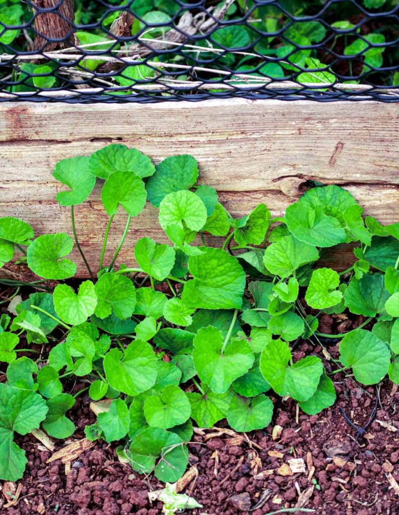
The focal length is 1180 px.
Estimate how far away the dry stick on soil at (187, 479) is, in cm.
91.4
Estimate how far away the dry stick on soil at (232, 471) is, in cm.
92.0
